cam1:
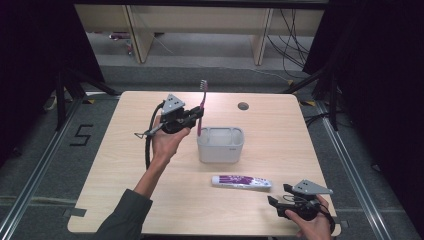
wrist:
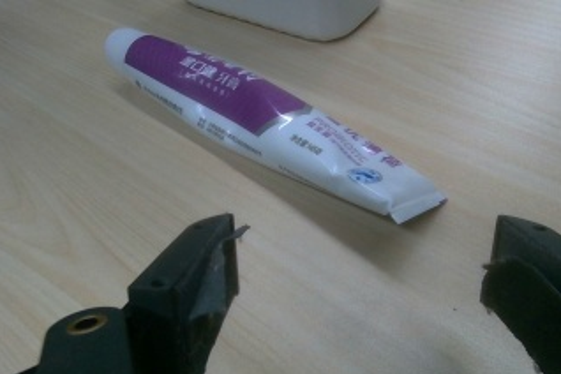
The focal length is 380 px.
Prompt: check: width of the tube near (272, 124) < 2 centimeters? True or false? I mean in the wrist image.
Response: false

